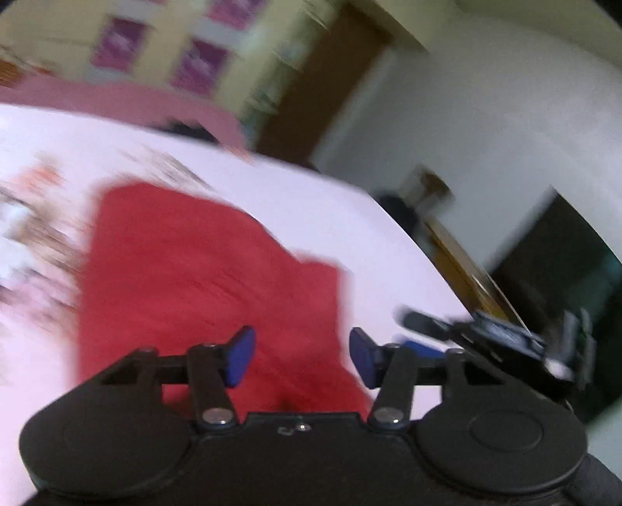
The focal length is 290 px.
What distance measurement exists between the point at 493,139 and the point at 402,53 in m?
1.545

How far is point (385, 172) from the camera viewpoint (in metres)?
2.506

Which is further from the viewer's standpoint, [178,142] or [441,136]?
[441,136]

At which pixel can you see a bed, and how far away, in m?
[318, 217], 0.595 m

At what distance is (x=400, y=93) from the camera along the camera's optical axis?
2.388 m

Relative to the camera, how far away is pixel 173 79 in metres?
1.754

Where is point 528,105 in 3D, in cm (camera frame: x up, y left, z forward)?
(111.7, -156.7, 135.2)

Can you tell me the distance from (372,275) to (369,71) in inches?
118.19

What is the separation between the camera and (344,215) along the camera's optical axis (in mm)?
678

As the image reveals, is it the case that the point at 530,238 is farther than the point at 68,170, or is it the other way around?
the point at 530,238

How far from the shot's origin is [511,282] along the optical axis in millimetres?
1330

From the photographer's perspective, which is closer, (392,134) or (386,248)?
(386,248)

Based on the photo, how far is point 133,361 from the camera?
0.079 m

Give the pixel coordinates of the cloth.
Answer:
(203,280)

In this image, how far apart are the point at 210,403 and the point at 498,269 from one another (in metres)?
1.755

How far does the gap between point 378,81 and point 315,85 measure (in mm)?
709

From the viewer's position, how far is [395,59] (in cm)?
242.0

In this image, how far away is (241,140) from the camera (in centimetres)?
143.4

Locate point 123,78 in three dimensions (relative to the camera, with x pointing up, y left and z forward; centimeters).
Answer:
(143.1, 140.4, 154.9)
